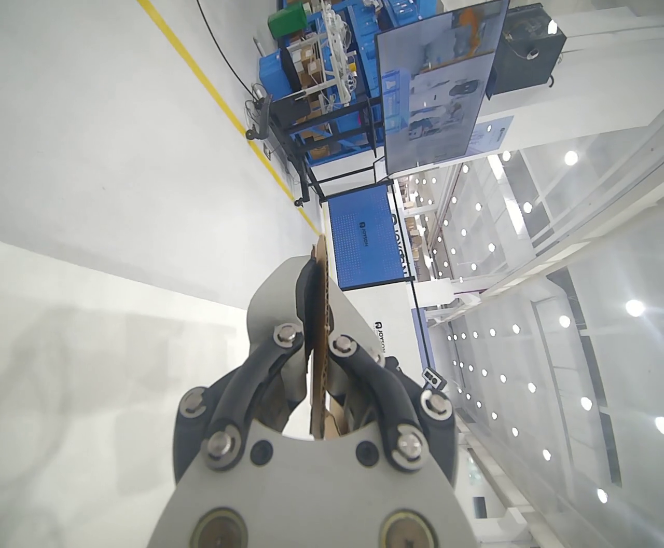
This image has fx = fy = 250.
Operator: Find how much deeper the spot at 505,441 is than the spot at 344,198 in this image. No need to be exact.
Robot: The front-to-back separation from the spot at 344,198 back to the spot at 505,441 is 1.4 meters.
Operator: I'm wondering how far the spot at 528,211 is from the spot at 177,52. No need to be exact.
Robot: A string stretched from the spot at 177,52 to the spot at 528,211 would measure 5.2 meters.
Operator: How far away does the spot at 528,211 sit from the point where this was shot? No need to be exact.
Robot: In camera coordinates, the spot at 528,211 has a depth of 4.1 meters.
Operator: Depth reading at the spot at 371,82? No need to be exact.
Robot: As far as I can tell, the spot at 371,82 is 2.8 meters from the camera.
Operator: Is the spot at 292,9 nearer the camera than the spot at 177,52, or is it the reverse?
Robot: Measured from the camera, the closer of the spot at 292,9 and the spot at 177,52 is the spot at 177,52.
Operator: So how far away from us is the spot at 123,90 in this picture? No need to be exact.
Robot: Measured from the camera, the spot at 123,90 is 0.9 meters away.
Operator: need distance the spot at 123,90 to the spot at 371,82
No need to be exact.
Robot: Going straight from the spot at 123,90 to the spot at 371,82 covers 2.8 meters.
